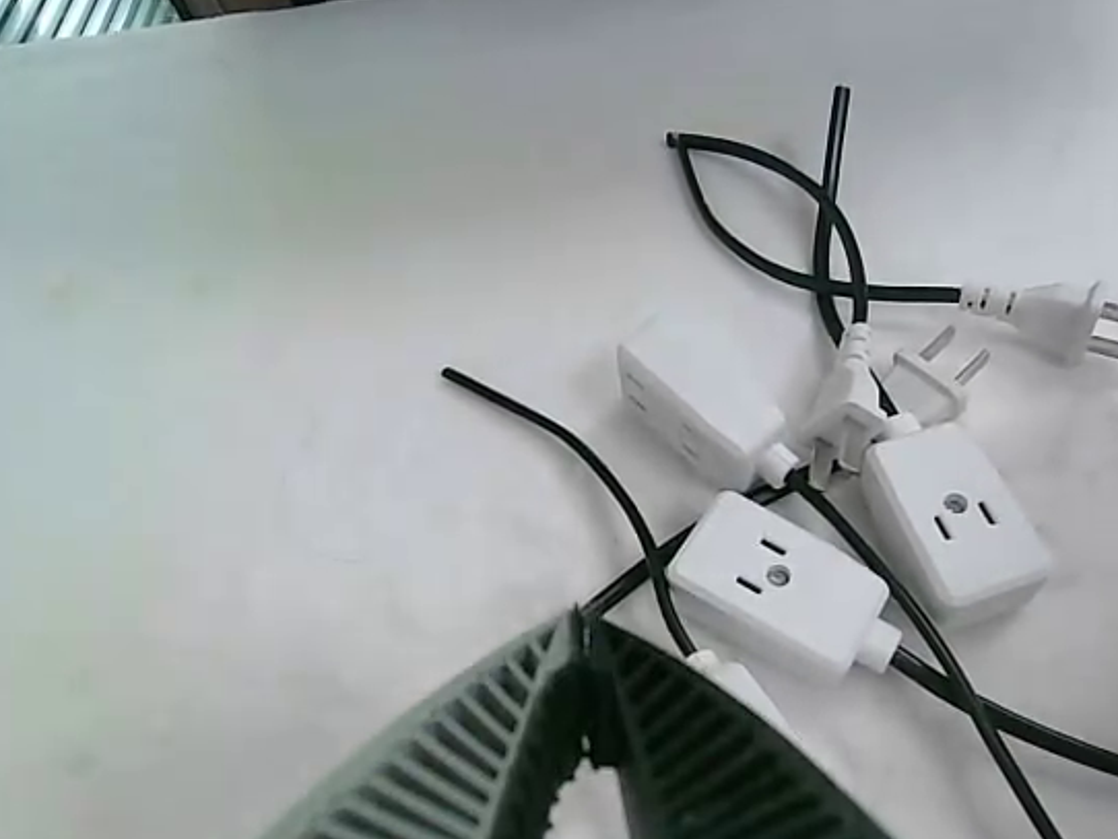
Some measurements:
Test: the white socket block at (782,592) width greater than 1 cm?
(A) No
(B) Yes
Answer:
(B)
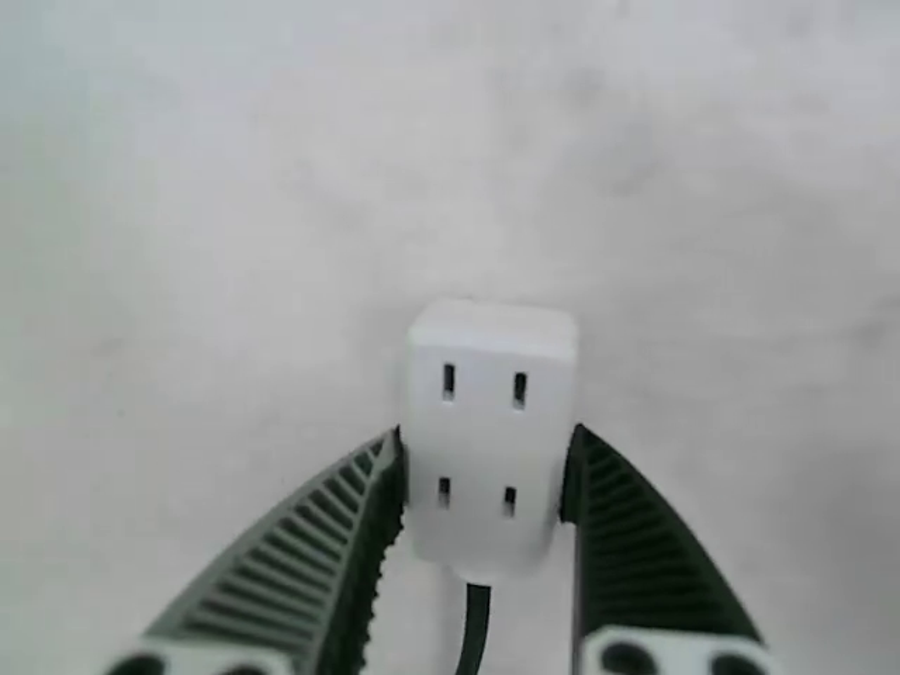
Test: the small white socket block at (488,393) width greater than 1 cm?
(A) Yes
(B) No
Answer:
(A)
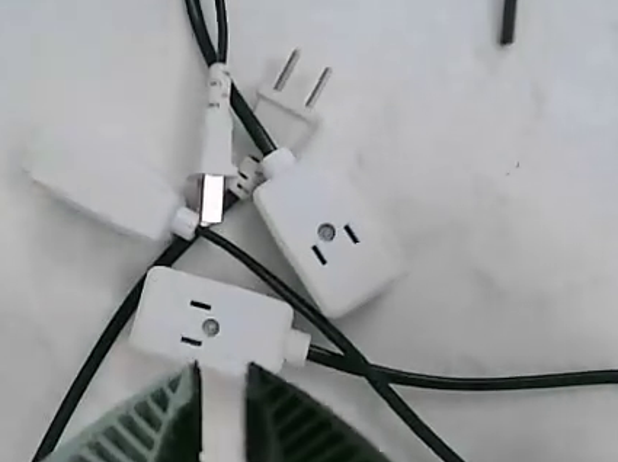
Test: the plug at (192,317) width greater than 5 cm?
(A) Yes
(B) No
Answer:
(B)
